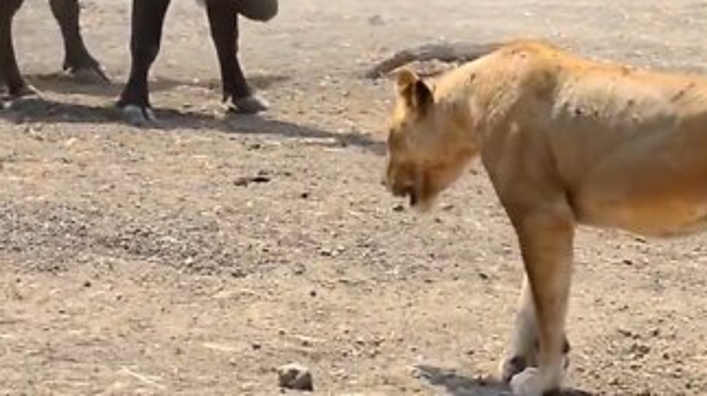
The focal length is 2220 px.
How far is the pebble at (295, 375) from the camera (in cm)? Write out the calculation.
Edge pixels: (277, 377), (313, 377)
Physical size: about 12.9 cm
Apparent size = 313 - 277 = 36 px
Depth = focal length * physical size / apparent size = 2220 * 12.9 / 36 = 795.5 cm
